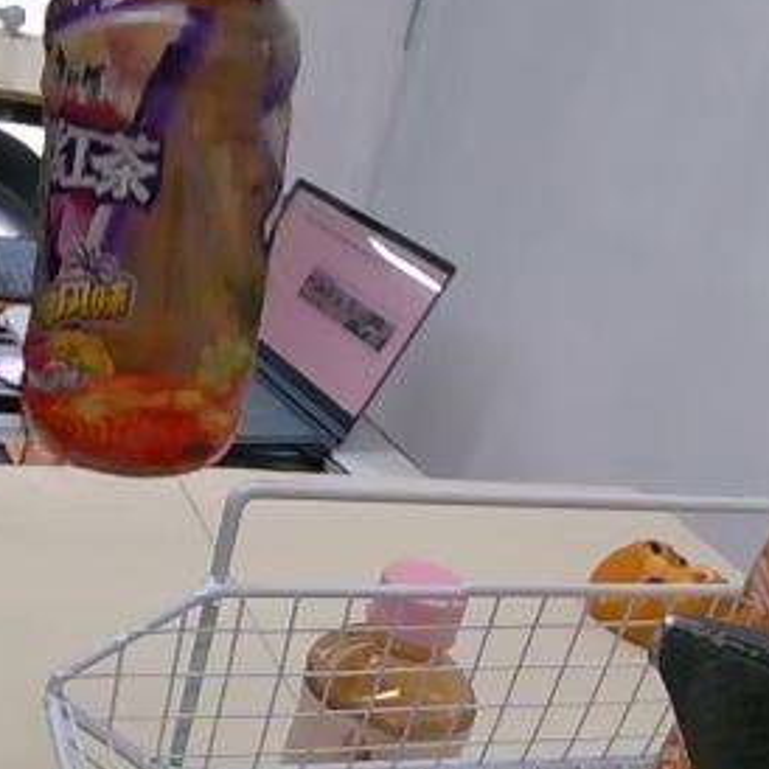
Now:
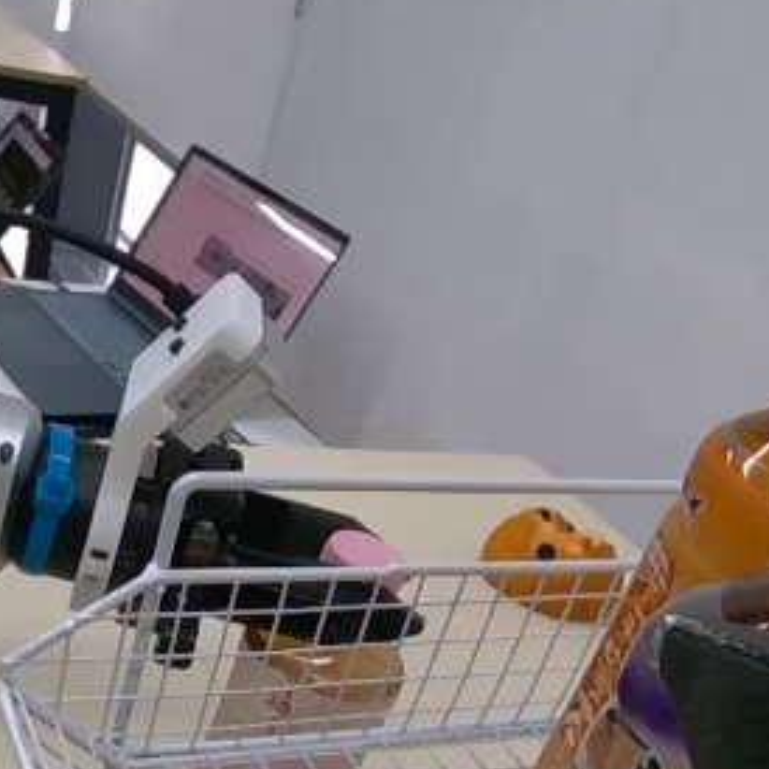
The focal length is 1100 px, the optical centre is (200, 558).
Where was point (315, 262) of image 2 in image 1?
[420, 293]
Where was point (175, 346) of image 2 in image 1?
moved
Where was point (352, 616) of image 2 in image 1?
moved
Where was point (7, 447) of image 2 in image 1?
moved
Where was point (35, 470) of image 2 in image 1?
moved
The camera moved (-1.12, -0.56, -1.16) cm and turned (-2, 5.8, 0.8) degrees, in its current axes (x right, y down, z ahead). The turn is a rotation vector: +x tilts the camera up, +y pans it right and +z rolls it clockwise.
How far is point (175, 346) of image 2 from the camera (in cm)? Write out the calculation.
In image 1: it moved, so can't triangulate
Depth: about 35.2 cm
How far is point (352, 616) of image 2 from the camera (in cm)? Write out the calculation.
In image 1: it moved, so can't triangulate
Depth: about 36.3 cm
